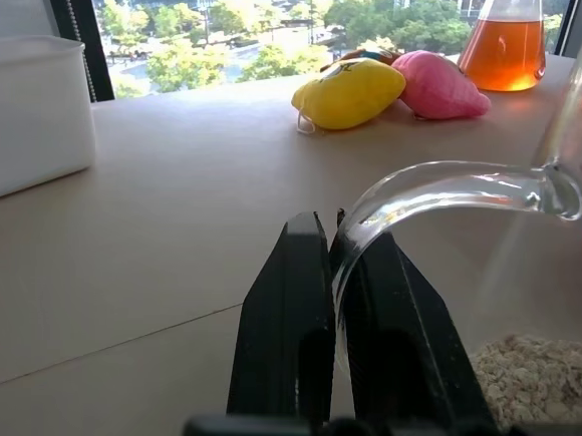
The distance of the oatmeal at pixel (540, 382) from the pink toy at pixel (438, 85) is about 28.5 cm.
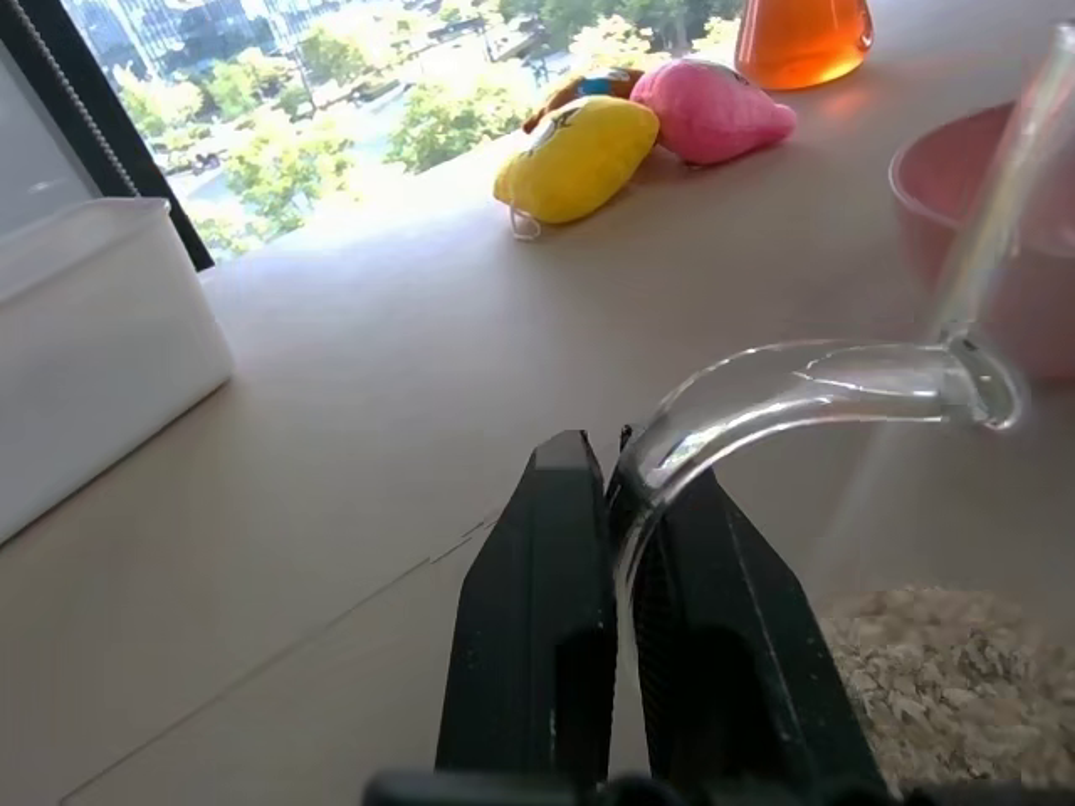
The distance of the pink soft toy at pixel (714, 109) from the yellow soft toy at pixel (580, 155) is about 8.1 cm.
